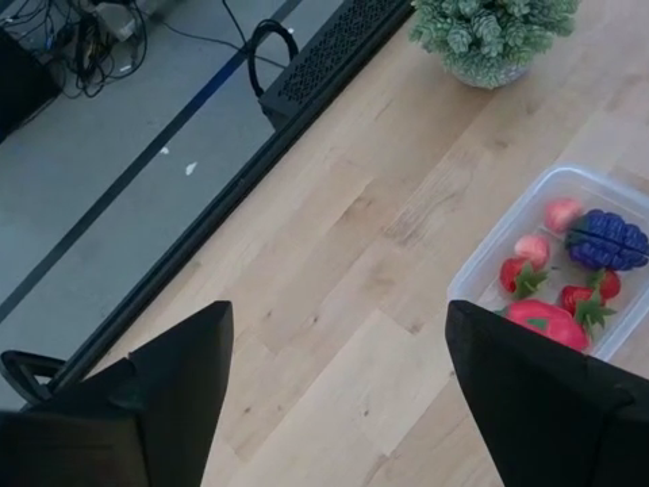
Input: Is the small red strawberry at (584, 302) located on the left relative to the gripper in this image? Reply YES or NO.
Output: NO
Input: How far off is the pink fruit at (533, 245) from whoever took this picture? Answer in cm. Roughly is fine.
Output: 38 cm
Input: Is the pink fruit at (533, 245) right of the gripper or left of it?
Output: right
Input: What's the distance to the small red strawberry at (584, 302) from the camera position? Answer in cm. Roughly is fine.
Output: 35 cm
